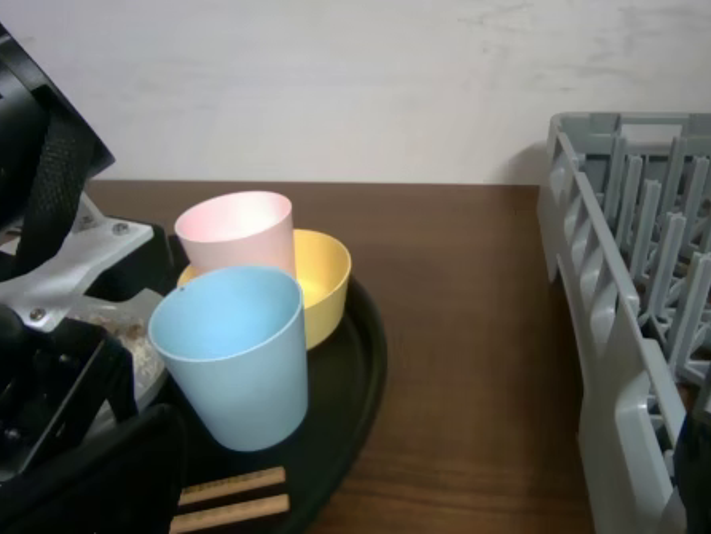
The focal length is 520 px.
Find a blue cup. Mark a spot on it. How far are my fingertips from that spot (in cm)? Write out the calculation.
Where the fingertips would meet: pixel (426, 435), depth ≈ 9.5 cm
Blue cup: pixel (228, 319), depth ≈ 30.3 cm
Ahead = object depth - fingertip depth = 30.3 - 9.5 = 20.8 cm
Right of the fingertips ≈ -11.6 cm
Down from the fingertips ≈ 0.9 cm
Distance = sqrt(ahead^2 + right^2 + down^2) = sqrt(20.8^2 + (-11.6)^2 + 0.9^2) = 23.8 cm
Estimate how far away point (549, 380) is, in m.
0.34
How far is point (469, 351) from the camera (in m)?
0.37
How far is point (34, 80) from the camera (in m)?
0.16
